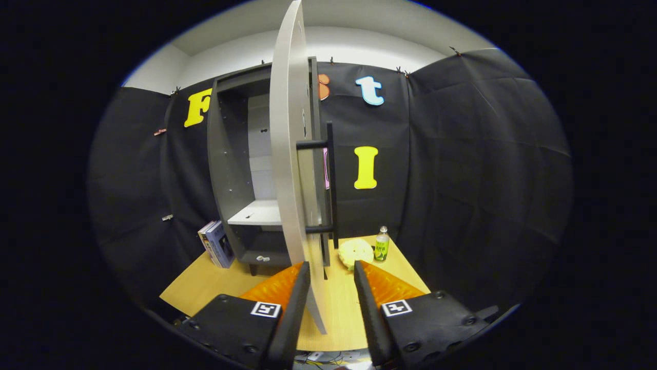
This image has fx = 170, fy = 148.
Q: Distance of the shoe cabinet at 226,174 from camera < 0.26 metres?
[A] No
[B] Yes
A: A
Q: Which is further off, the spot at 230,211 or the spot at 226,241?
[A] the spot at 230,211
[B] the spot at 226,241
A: B
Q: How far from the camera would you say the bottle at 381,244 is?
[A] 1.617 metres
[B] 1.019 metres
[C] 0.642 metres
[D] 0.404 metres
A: C
